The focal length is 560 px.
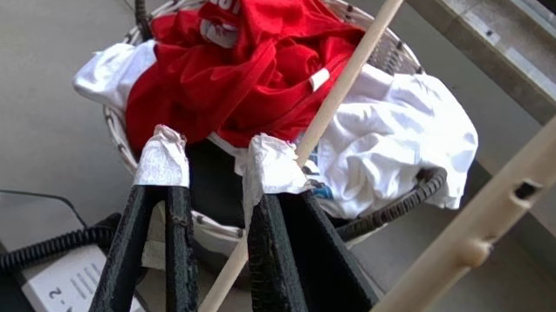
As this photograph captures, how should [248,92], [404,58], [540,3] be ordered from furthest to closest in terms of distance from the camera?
1. [540,3]
2. [404,58]
3. [248,92]

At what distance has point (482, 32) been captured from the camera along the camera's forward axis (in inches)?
32.35

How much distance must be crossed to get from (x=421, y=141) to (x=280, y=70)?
16.1 cm

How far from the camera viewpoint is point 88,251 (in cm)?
62.5

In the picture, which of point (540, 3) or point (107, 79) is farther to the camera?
point (540, 3)

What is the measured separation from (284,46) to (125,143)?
0.662ft

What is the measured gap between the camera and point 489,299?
94.6cm

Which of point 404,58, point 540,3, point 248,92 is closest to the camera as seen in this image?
point 248,92

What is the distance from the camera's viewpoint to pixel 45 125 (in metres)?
0.95

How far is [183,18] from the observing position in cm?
62.8

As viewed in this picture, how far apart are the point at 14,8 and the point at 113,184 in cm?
42.8

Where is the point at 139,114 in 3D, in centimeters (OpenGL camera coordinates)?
(-15.5, 4.7, -62.4)

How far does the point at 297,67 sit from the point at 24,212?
1.164ft

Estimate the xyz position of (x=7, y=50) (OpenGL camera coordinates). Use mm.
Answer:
(-506, 200, -1005)

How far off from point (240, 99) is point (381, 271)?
19.52 inches

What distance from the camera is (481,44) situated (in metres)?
0.82

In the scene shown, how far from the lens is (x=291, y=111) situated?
581 mm

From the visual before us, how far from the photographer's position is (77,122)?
0.96m

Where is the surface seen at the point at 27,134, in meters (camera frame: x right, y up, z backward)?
(-0.437, 0.039, -0.942)

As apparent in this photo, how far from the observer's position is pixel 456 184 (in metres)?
0.62

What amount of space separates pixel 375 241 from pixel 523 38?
36.4 centimetres
